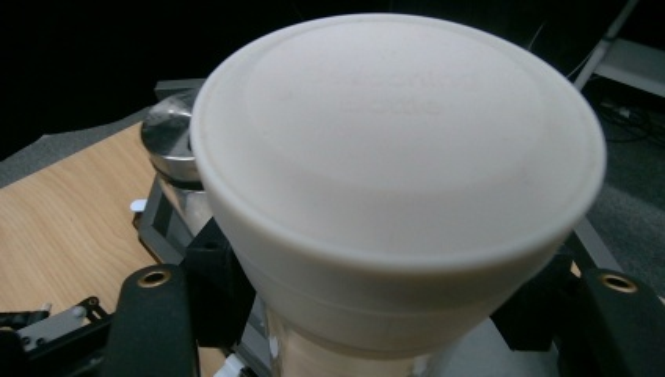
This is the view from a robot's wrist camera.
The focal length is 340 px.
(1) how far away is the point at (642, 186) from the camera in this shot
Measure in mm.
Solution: Depth: 1441 mm.
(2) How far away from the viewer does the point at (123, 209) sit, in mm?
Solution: It's 404 mm away.
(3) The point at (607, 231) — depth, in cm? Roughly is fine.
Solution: Approximately 128 cm.
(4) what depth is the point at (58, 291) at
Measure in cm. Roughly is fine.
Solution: The point at (58, 291) sits about 33 cm away.
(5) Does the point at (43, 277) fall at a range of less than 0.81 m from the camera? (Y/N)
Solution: Y
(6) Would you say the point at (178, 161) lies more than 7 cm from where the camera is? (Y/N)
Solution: Y
